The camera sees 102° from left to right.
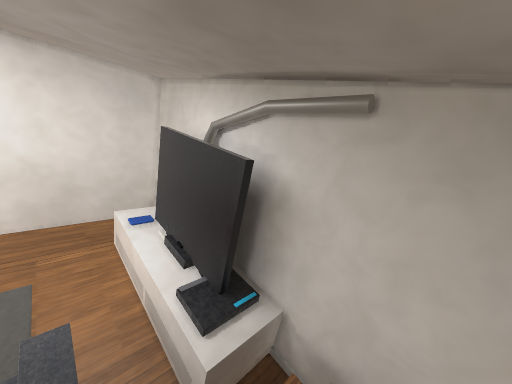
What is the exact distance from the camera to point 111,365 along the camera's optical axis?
184.5 centimetres

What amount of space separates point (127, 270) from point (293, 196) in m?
2.546

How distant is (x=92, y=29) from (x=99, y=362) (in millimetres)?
2815

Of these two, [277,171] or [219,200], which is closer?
[219,200]

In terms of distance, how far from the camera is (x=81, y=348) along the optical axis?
6.292 feet

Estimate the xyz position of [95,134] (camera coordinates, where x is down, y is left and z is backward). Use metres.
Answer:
(-0.935, 2.610, -3.357)

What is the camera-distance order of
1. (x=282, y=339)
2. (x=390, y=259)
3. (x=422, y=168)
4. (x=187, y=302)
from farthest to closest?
1. (x=282, y=339)
2. (x=187, y=302)
3. (x=390, y=259)
4. (x=422, y=168)

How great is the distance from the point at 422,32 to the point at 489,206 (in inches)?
36.94

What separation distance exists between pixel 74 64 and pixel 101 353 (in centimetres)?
363.0

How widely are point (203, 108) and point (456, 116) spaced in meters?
2.601

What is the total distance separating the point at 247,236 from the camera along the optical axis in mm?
2396

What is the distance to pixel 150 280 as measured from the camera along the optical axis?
2.176 metres

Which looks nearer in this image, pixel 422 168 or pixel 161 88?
pixel 422 168

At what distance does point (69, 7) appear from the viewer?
126.1cm

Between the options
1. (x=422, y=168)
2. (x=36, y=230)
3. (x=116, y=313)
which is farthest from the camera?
(x=36, y=230)

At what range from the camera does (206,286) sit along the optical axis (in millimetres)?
2065

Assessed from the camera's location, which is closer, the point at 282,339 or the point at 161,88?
the point at 282,339

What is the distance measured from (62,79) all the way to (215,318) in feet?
12.237

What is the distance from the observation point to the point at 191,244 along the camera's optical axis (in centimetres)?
233.0

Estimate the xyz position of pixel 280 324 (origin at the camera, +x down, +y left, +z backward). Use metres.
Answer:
(1.373, -0.254, -2.138)

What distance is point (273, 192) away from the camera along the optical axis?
206.9 cm

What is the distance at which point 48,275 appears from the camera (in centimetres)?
255.8

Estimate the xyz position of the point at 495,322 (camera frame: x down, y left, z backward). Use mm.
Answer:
(680, -1248, -1075)
